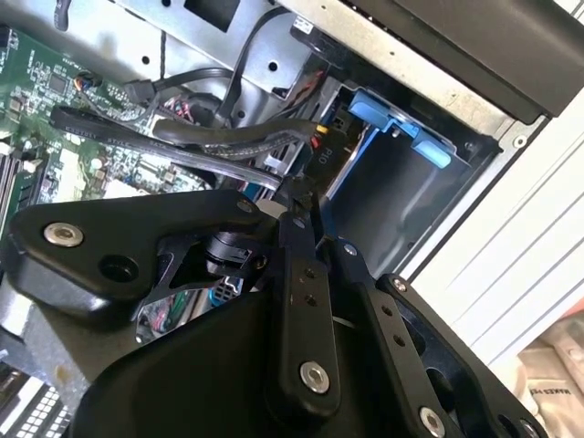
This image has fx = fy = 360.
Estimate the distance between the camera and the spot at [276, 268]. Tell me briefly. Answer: Approximately 9.4 cm.
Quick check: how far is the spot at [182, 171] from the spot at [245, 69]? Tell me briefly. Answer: ~13.1 cm
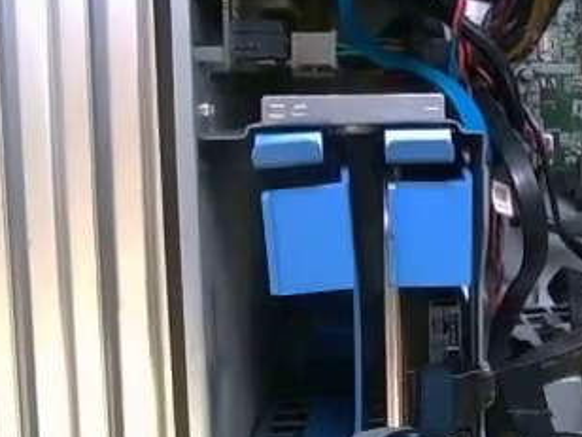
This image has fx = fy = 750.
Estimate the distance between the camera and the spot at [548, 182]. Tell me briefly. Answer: Approximately 29.9 cm.
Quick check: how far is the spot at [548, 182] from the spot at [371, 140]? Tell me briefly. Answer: ~14.3 cm
